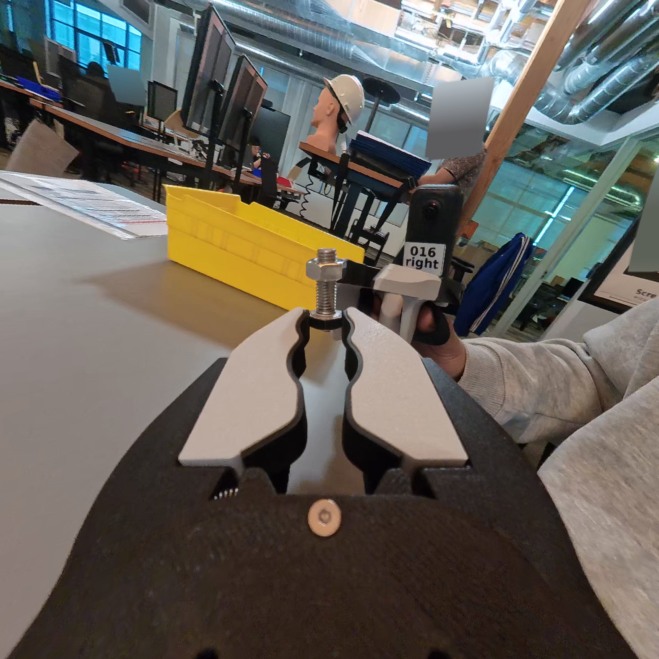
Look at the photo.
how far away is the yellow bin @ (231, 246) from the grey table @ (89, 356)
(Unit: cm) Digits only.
22.3
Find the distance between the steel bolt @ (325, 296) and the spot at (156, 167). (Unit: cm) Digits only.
263.3
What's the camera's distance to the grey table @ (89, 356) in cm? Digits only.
21.6
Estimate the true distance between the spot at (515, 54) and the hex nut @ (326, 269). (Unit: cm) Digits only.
431.3
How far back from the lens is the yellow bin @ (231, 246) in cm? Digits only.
38.4
